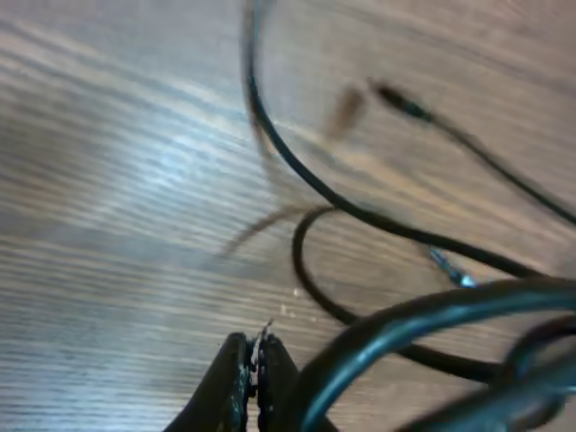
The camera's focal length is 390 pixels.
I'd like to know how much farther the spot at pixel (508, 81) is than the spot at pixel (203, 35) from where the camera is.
9.5 cm

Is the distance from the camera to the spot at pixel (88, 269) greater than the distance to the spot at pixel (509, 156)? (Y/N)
N

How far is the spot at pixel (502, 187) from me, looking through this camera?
27.4 cm

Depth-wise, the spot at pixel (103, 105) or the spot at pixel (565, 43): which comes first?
the spot at pixel (103, 105)

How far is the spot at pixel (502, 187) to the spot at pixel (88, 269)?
26.0 cm

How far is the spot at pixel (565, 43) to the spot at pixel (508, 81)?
6.7 cm

